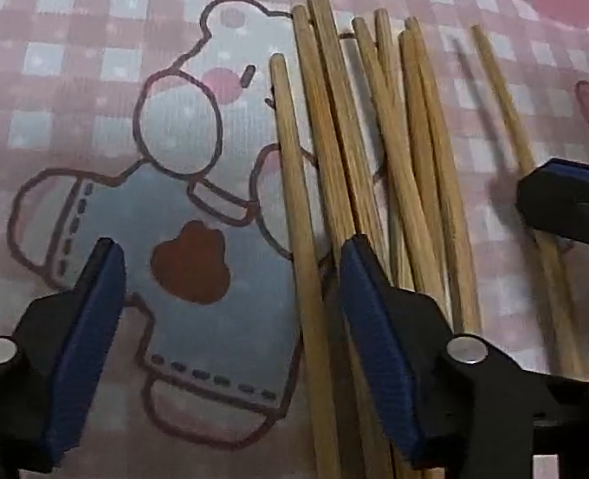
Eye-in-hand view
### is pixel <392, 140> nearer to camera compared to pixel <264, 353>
no

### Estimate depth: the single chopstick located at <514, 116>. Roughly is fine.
~18 cm

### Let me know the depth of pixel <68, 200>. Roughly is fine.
~13 cm

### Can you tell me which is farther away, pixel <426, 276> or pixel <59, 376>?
pixel <426, 276>

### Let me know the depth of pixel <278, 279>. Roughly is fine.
~14 cm

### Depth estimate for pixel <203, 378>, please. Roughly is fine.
~13 cm

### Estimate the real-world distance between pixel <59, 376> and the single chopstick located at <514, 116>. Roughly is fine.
~16 cm

